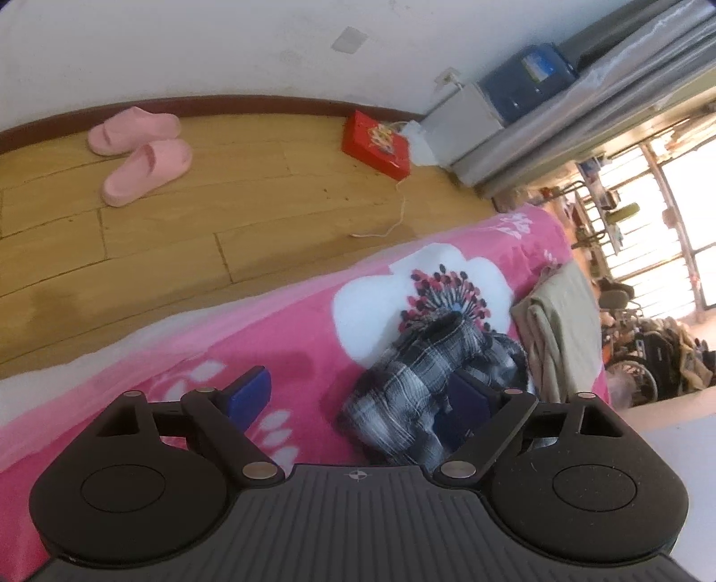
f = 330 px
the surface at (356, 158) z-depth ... 102.1 cm
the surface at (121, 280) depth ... 54.0 cm
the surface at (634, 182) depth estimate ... 203.8 cm
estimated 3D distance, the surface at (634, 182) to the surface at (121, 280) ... 333.4 cm
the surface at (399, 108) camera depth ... 114.6 cm
